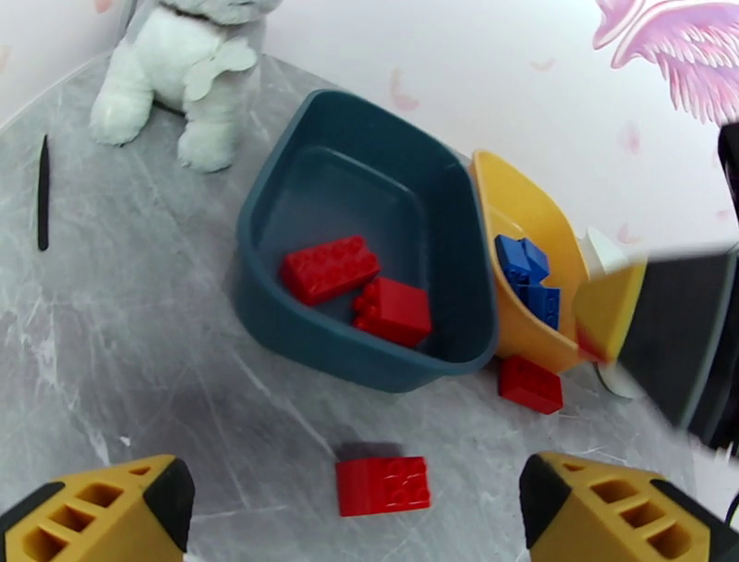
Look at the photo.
The distance from the camera to the spot at x=200, y=465 is seventeen centimetres.
Taking depth into account, the spot at x=662, y=343 and the spot at x=672, y=250 are seventy-six centimetres apart.
The camera is separated from the spot at x=207, y=546 by fourteen centimetres.
